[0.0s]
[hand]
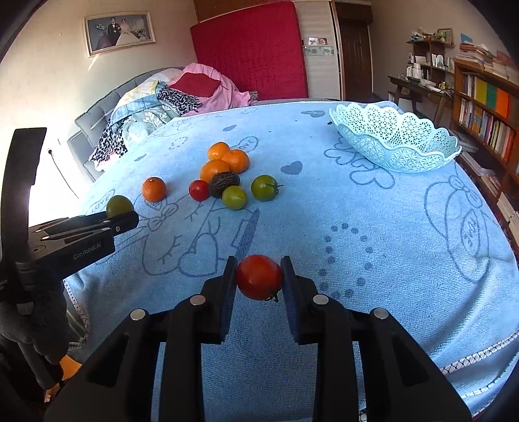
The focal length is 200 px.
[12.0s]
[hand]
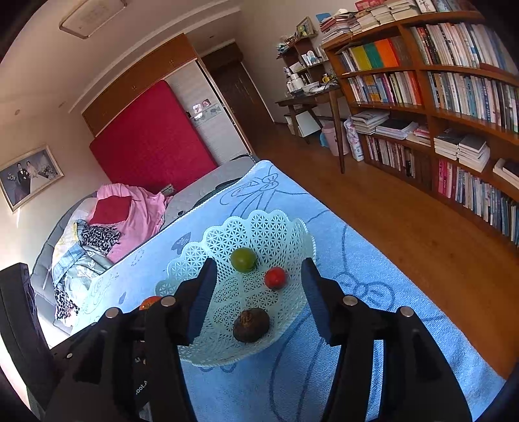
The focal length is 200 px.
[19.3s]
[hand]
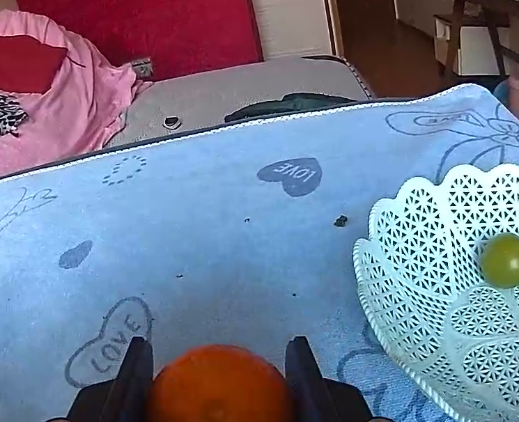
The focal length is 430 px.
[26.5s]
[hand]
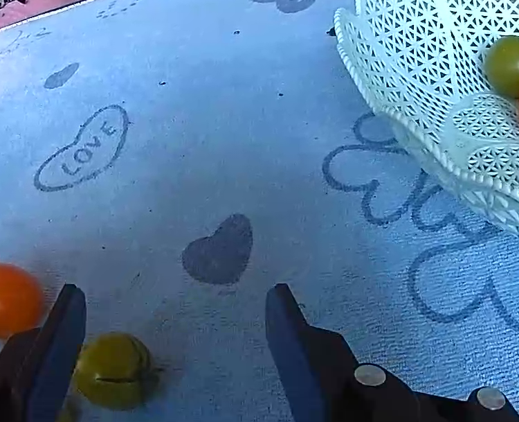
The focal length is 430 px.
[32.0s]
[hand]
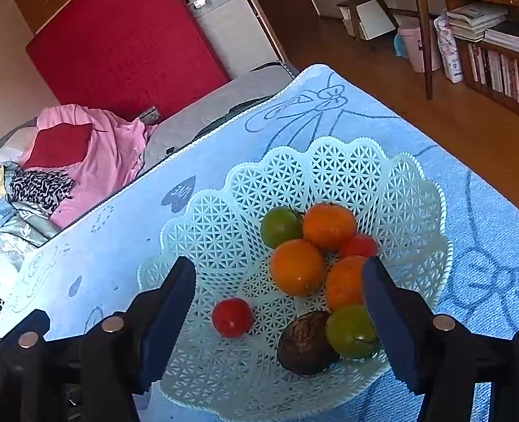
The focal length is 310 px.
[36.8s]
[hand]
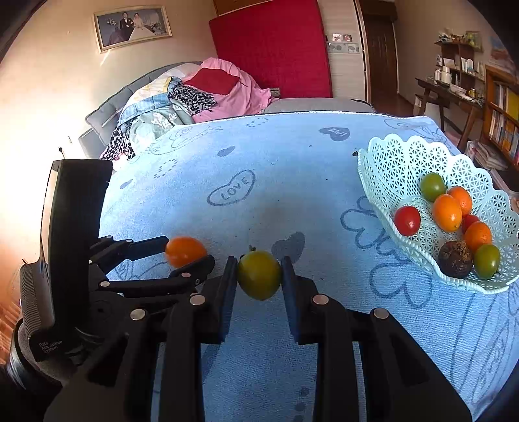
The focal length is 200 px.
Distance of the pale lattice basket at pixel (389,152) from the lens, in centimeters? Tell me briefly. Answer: Roughly 19.5 cm from the viewpoint.
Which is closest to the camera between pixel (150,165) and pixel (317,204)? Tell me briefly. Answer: Pixel (317,204) is closer.
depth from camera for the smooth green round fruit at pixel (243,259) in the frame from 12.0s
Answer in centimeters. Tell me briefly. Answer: About 26.1 cm.
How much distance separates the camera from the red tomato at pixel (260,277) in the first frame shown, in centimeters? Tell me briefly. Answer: It's 10.6 cm away.
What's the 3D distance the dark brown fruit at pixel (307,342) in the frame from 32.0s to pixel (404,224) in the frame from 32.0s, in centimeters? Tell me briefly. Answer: 9.7 cm or so.
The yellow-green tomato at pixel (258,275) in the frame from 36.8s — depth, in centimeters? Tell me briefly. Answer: Approximately 10.9 cm.
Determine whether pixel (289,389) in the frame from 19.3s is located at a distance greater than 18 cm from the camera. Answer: no
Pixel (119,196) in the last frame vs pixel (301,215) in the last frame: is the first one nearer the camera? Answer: no
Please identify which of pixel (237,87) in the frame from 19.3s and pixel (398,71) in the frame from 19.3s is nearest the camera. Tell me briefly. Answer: Pixel (237,87) in the frame from 19.3s is closer.
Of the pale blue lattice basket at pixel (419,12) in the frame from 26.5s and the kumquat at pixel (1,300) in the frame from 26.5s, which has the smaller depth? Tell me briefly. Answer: The kumquat, I think.
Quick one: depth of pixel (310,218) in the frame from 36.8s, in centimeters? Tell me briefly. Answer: Close to 20.9 cm.
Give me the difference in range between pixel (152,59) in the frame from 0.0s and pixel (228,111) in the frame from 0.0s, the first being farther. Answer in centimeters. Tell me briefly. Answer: 117.7 cm more distance.
